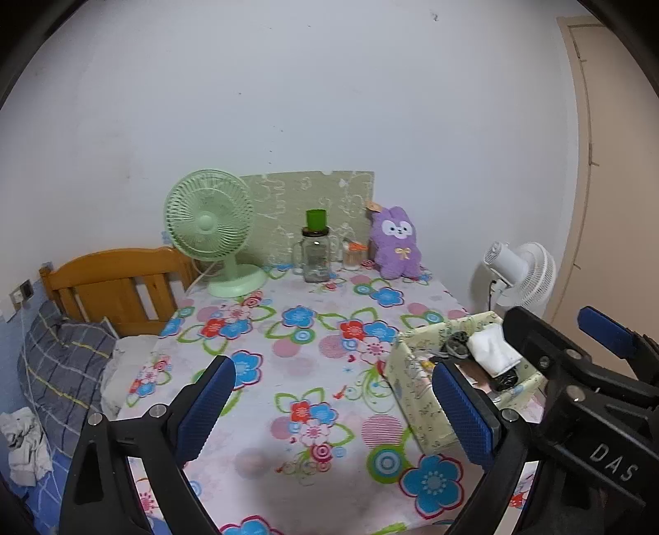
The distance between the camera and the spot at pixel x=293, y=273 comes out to 74 cm.
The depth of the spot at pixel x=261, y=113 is 57 cm.
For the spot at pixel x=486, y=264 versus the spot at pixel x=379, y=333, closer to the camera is the spot at pixel x=379, y=333.
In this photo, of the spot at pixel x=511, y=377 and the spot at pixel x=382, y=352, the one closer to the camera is the spot at pixel x=511, y=377.
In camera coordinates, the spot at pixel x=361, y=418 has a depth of 32 cm.
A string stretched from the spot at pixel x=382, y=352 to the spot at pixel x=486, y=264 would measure 58 cm.
